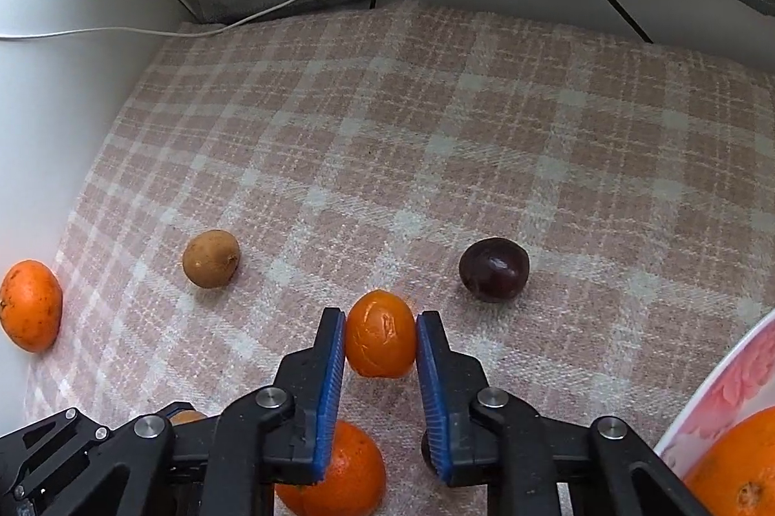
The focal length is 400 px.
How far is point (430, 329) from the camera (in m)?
0.110
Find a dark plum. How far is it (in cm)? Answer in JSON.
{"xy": [493, 266], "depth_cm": 12.5}
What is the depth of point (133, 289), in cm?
21.4
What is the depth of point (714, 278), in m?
0.106
